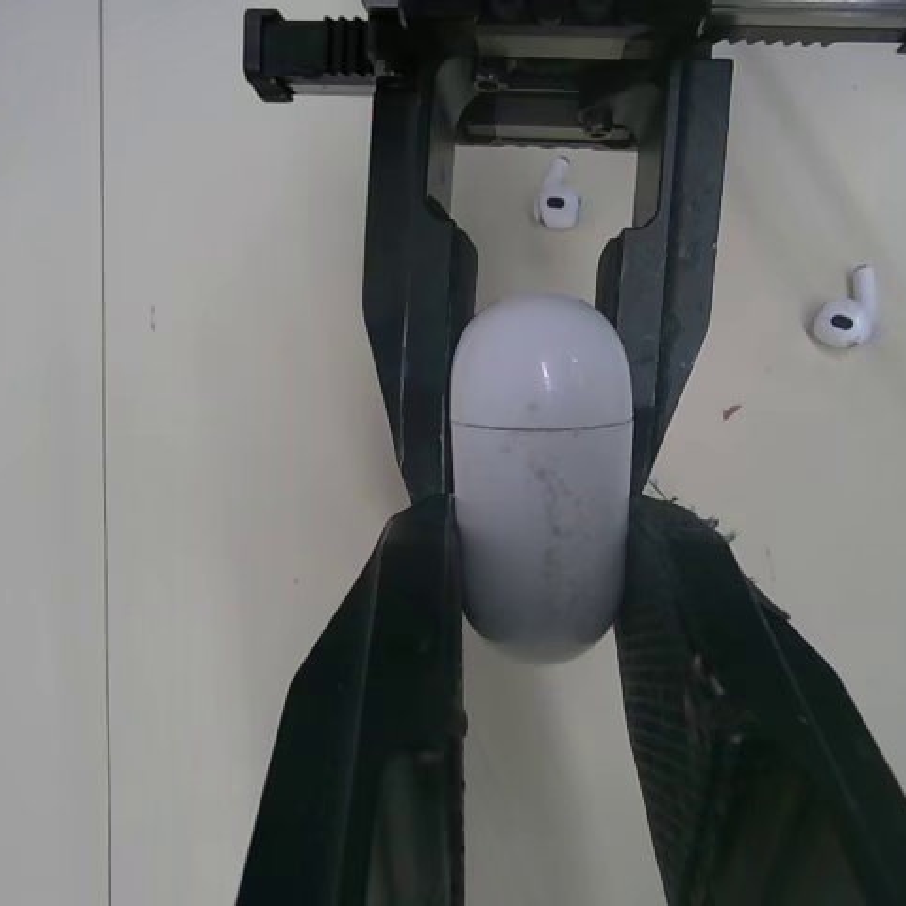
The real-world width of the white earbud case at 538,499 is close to 2.0 cm.
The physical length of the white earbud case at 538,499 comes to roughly 4.3 cm.
